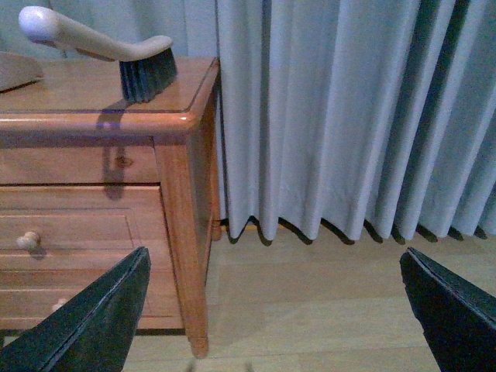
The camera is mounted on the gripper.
how much do i slide the jaws over and up or down so they're lined up on the brush at pixel (117, 54)
Use millimeters. Answer: left by 151, up by 30
Along the approach vector, what's the offset from the TCP to the brush at pixel (117, 54)? Use millimeters. Number only. Answer: 286
